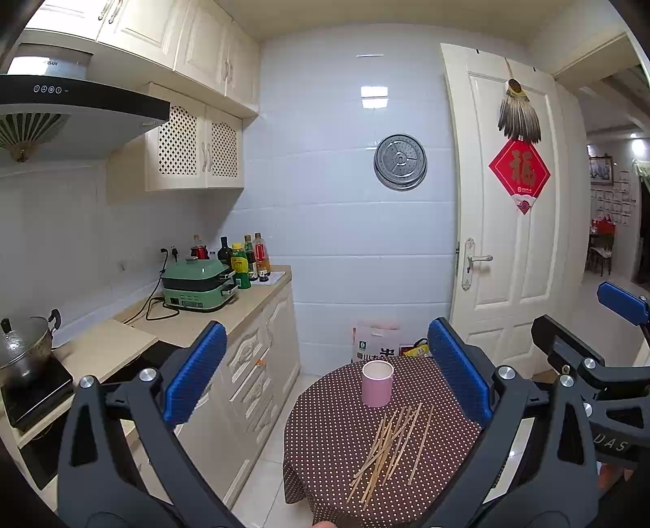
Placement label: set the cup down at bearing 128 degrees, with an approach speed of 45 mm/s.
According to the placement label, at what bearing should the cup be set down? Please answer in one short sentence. The cup should be set down at a bearing of 128 degrees.
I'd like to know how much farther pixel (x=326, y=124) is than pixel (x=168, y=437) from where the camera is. Around 118.4 cm.
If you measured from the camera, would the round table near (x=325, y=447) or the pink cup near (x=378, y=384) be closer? The round table.
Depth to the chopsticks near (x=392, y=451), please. Around 40.0 cm.
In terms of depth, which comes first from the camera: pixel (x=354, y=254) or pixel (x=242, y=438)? Pixel (x=242, y=438).
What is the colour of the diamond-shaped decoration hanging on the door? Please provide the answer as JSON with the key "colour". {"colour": "red"}
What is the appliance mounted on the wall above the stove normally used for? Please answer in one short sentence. It is normally used to extract smoke, steam and odours produced during cooking.
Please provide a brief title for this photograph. Robotic Arms in a Domestic Kitchen
